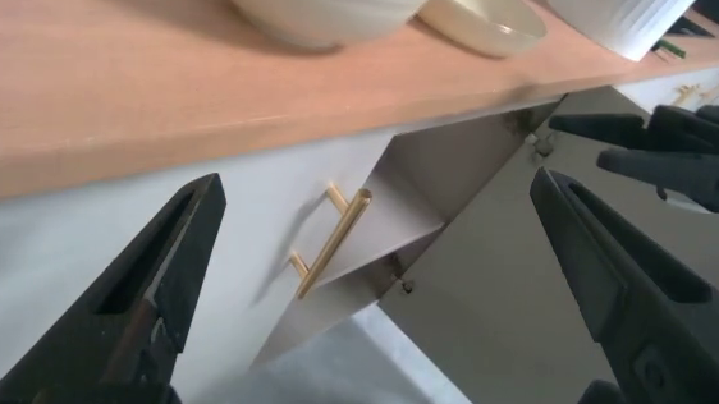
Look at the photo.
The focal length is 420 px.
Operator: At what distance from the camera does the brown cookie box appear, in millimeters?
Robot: Brown cookie box not found.
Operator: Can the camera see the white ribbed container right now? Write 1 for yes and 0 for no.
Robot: 1
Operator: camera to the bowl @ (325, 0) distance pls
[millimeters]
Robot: 188 mm.
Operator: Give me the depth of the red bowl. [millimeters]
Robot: Not found.
